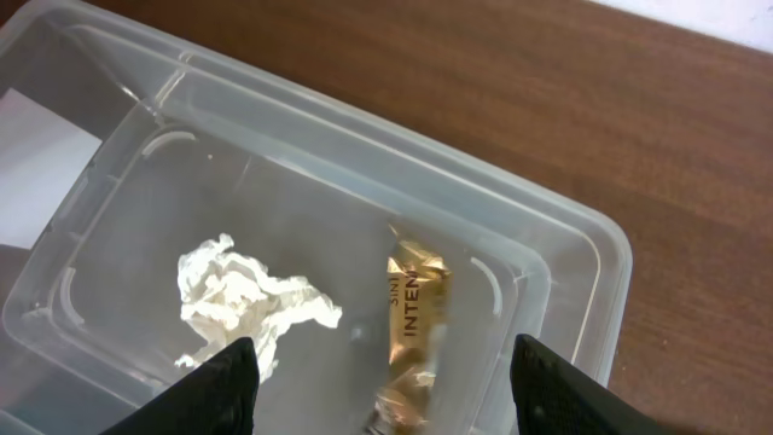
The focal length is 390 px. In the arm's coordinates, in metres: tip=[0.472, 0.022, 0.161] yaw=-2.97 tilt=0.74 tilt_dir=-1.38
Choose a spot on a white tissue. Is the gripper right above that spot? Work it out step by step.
White tissue: pixel (239, 302)
Spot straight below the gripper: (391, 341)
Error right in the picture ≈ -0.086 m
Error up in the picture ≈ 0.021 m
Picture right, in the arm's axes = (cos(yaw), sin(yaw)) = (cos(-2.97), sin(-2.97)) = (-0.985, -0.171)
Picture up, in the arm's axes = (-sin(yaw), cos(yaw)) = (0.171, -0.985)
Move = error right * picture right + error up * picture up = -0.086 * (-0.985, -0.171) + 0.021 * (0.171, -0.985) = (0.088, -0.006) m
Target = tip + move = (0.472, 0.022) + (0.088, -0.006) = (0.560, 0.016) m
Length of the move = sqrt(0.088^2 + (-0.006)^2) = 0.088 m
Lined up (within 0.02 m)? 0.088 >= 0.02, so no
